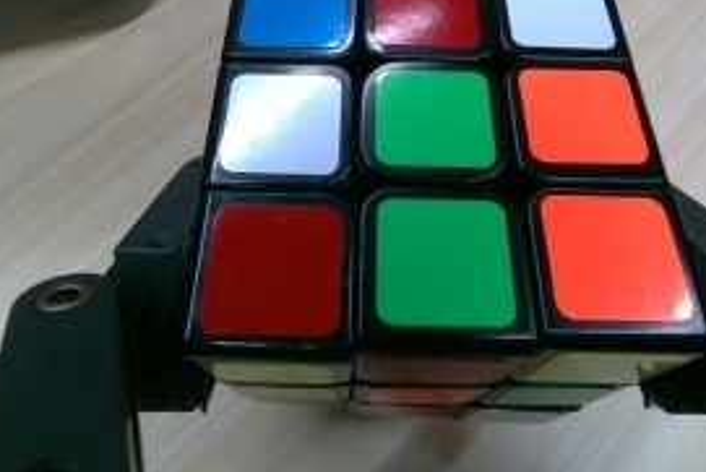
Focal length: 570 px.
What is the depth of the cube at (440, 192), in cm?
6.6
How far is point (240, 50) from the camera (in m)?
0.075
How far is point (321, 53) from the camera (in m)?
0.075
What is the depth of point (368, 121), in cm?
7.0
